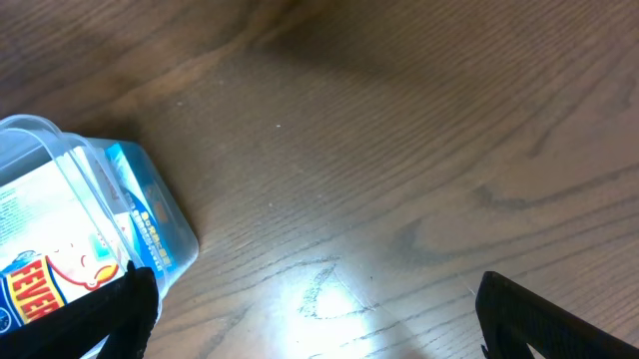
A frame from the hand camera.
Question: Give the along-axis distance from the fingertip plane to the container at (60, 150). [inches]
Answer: Around 3.3in to go.

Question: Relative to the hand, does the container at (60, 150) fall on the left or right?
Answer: Left!

